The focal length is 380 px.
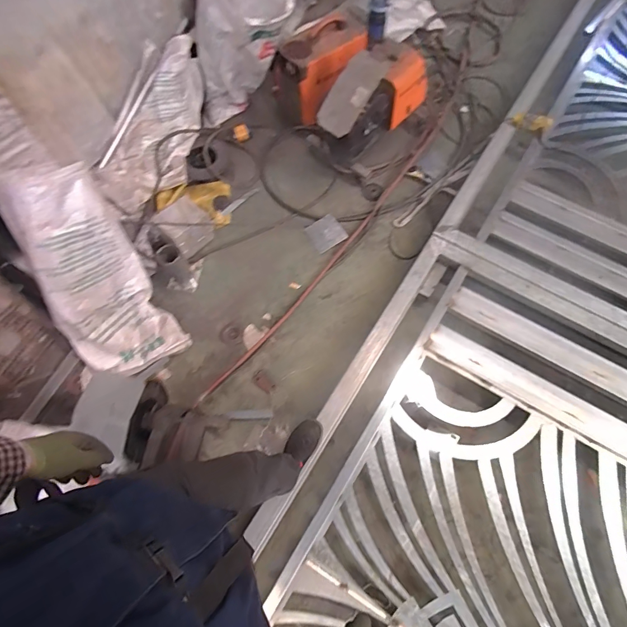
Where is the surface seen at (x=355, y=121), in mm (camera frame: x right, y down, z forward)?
(166, -721, 1535)

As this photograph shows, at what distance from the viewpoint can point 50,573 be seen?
22.1 centimetres

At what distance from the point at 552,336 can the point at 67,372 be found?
6.158 feet

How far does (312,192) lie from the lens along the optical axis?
1.801 m

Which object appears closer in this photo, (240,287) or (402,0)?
(240,287)

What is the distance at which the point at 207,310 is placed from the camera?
5.257 ft

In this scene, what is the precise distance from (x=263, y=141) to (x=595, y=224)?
4.916ft

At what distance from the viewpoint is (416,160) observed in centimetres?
182.3

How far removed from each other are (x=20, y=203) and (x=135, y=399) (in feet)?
2.089

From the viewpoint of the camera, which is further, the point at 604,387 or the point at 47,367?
the point at 47,367

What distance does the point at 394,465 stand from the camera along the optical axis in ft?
4.038

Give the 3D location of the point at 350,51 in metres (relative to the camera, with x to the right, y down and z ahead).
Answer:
(0.169, -1.120, 1.772)

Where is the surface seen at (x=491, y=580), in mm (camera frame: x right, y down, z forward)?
(588, 884, 1129)

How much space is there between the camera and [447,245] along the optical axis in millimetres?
1534

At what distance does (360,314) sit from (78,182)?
3.443 ft

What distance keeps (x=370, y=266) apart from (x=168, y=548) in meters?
1.415

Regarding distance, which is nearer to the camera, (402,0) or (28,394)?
(28,394)

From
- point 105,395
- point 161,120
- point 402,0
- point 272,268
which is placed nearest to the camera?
point 105,395

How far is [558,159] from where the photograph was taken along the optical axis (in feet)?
5.524

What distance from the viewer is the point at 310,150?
1859mm

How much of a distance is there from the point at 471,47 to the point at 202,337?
199.5 cm

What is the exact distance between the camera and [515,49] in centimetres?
214.8

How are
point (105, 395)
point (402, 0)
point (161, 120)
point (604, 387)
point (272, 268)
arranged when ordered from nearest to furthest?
point (105, 395) < point (604, 387) < point (272, 268) < point (161, 120) < point (402, 0)
